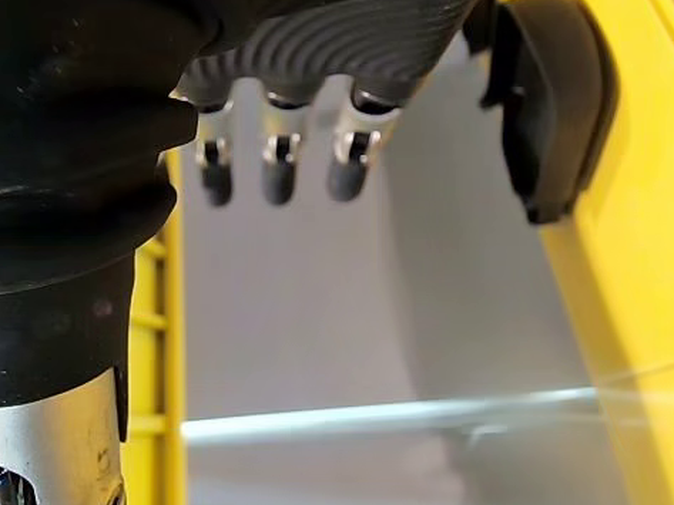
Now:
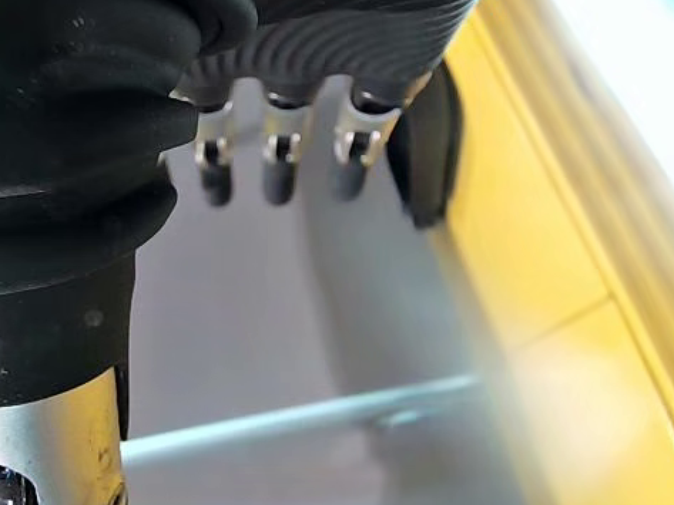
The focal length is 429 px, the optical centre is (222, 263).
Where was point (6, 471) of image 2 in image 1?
on the gripper
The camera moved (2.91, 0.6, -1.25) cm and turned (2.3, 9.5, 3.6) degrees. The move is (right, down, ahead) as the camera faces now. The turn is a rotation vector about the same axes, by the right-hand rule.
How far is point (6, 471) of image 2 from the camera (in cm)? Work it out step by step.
Match in image 1: it moves with the camera, so can't triangulate
Depth ≈ 7.9 cm
